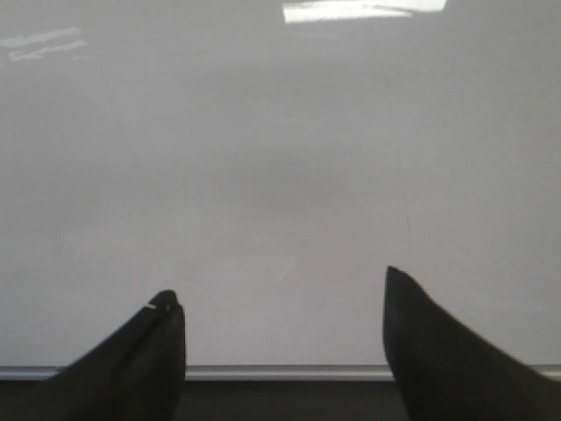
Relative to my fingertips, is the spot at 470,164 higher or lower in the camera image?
higher

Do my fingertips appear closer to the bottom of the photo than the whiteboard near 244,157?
yes

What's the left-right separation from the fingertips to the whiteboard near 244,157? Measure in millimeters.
left 32 mm

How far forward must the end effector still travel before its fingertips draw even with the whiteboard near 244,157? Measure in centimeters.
24.2 cm

